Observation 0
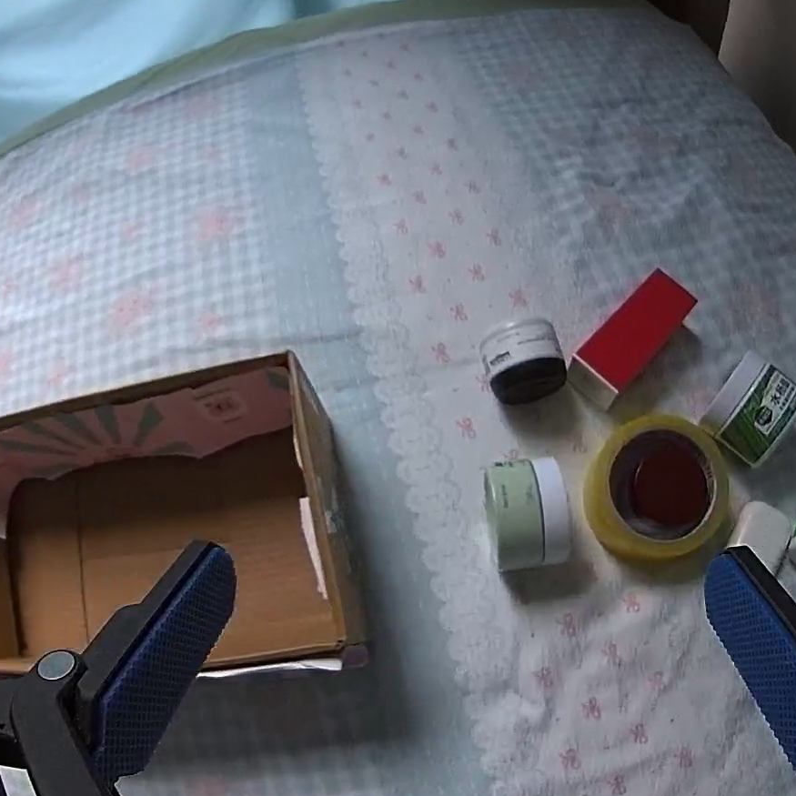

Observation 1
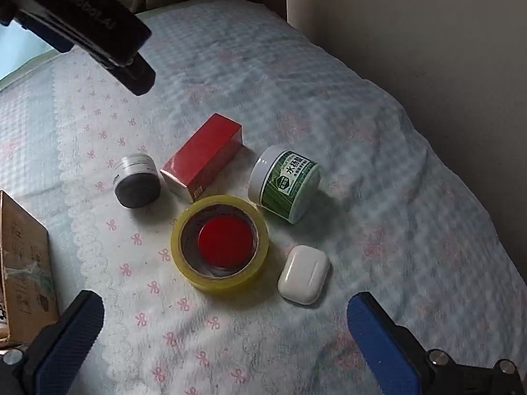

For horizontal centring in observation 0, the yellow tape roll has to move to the left.
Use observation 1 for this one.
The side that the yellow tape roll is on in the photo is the left.
